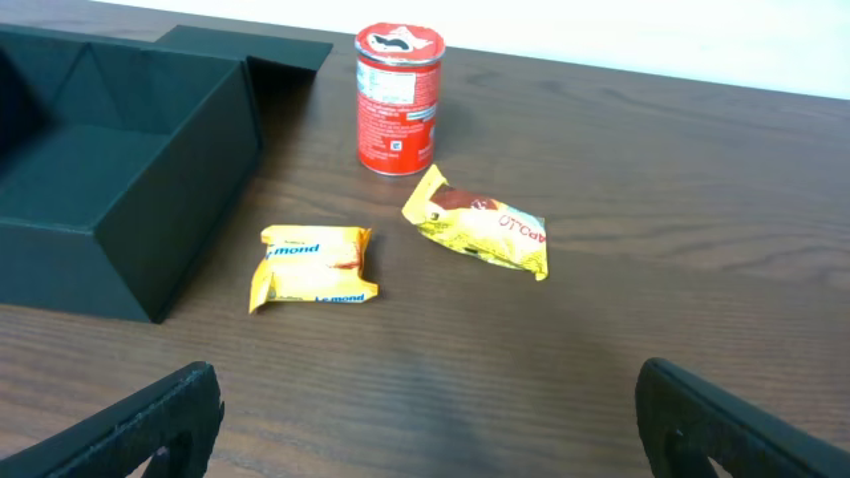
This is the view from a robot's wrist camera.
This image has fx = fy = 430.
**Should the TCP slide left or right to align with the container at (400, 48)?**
Left

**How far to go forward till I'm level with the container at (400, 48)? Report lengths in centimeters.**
26.6 centimeters

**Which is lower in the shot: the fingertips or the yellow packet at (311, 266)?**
The fingertips

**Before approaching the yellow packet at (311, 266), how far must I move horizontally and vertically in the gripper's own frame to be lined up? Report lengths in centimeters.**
Left: 6.7 centimeters / down: 5.3 centimeters

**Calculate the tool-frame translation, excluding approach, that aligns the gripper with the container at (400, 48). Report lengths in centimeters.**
Left: 1.7 centimeters / up: 6.6 centimeters

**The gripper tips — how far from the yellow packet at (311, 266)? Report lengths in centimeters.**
18.0 centimeters

